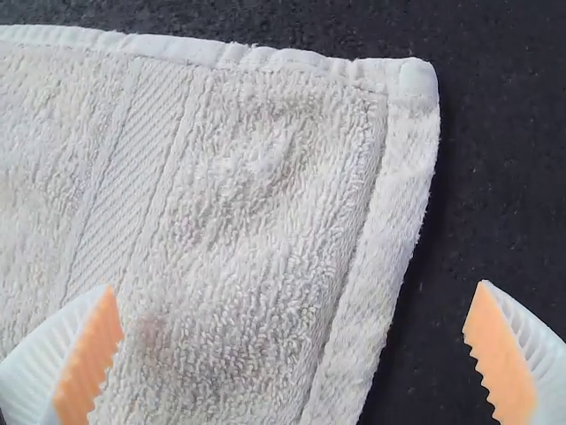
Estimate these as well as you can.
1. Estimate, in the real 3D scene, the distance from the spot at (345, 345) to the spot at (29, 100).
Estimated: 0.132 m.
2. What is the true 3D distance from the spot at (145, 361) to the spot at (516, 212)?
It's about 0.109 m.
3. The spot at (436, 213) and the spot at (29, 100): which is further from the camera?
That's the spot at (29, 100).
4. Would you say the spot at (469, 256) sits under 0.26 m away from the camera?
yep
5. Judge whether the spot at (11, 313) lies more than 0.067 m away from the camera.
yep
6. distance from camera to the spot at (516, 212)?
Around 0.121 m.
